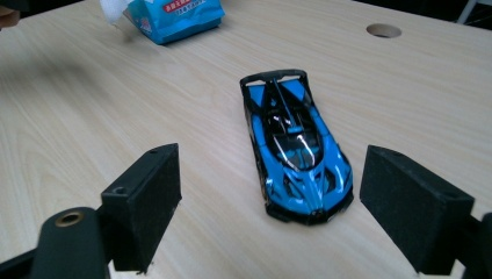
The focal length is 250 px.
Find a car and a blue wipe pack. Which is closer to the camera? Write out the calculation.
Car: pixel (303, 165), depth ≈ 18.8 cm
Blue wipe pack: pixel (168, 20), depth ≈ 35.8 cm
Comparison: 18.8 < 35.8
Answer: car
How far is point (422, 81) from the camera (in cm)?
28.5
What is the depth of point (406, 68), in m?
0.306
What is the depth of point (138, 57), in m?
0.362
